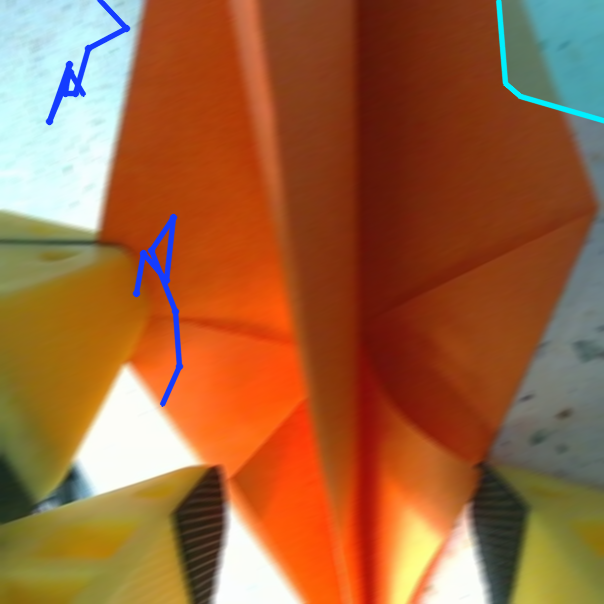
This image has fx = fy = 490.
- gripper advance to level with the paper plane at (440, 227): 1.7 centimeters
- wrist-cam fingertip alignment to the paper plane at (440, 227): 1.6 centimeters right, 4.6 centimeters up
